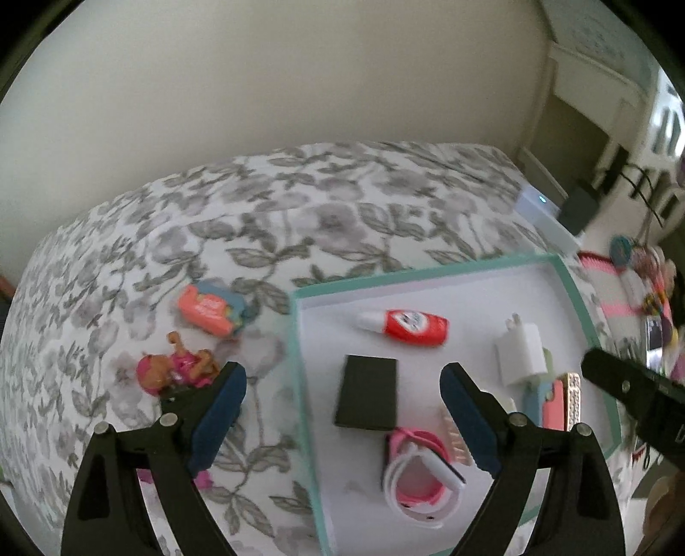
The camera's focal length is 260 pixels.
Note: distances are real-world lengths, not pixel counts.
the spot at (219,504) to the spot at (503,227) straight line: 418 millimetres
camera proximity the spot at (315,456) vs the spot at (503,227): the spot at (315,456)
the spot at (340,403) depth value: 164 millimetres
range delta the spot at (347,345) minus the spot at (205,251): -62 millimetres
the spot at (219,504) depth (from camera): 145 millimetres
